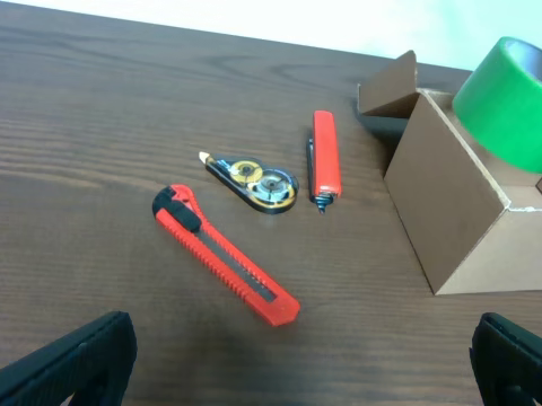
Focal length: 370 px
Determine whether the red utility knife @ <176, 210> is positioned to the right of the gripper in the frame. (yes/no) No.
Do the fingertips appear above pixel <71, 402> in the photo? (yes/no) Yes.
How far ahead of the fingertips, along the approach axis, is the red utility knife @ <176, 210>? 176 millimetres.
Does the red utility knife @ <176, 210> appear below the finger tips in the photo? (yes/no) No.
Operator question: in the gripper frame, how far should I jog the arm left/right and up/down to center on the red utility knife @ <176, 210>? 94 millimetres left, then 54 millimetres down.
